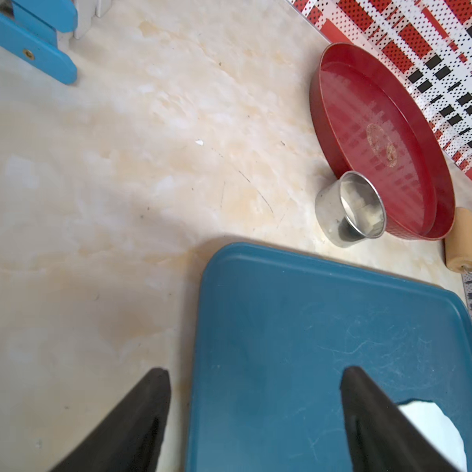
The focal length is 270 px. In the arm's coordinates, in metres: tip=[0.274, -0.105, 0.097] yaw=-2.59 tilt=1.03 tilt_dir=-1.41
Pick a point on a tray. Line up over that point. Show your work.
Tray: pixel (280, 306)
Spot straight below the gripper: (178, 377)
Error right in the picture ≈ 0.075 m
Error up in the picture ≈ 0.046 m
Picture right, in the arm's axes = (cos(yaw), sin(yaw)) = (cos(-2.59), sin(-2.59)) = (-0.852, -0.524)
Picture up, in the arm's axes = (-sin(yaw), cos(yaw)) = (0.524, -0.852)
Move = error right × picture right + error up × picture up = 0.075 × (-0.852, -0.524) + 0.046 × (0.524, -0.852) = (-0.040, -0.078) m
New position = tip + move = (0.274, -0.105) + (-0.040, -0.078) = (0.234, -0.183) m
Length of the move = √((-0.040)² + (-0.078)²) = 0.088 m
Lined up already (within 0.02 m)? 0.088 ≥ 0.02, so no
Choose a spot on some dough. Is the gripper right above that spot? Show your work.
Dough: pixel (437, 433)
Spot straight below the gripper: (178, 377)
Error right in the picture ≈ 0.261 m
Error up in the picture ≈ -0.050 m
Picture right, in the arm's axes = (cos(yaw), sin(yaw)) = (cos(-2.59), sin(-2.59)) = (-0.852, -0.524)
Picture up, in the arm's axes = (-sin(yaw), cos(yaw)) = (0.524, -0.852)
Move = error right × picture right + error up × picture up = 0.261 × (-0.852, -0.524) + (-0.050) × (0.524, -0.852) = (-0.249, -0.094) m
New position = tip + move = (0.274, -0.105) + (-0.249, -0.094) = (0.025, -0.199) m
Length of the move = √((-0.249)² + (-0.094)²) = 0.266 m
Lined up (within 0.02 m)? 0.266 ≥ 0.02, so no
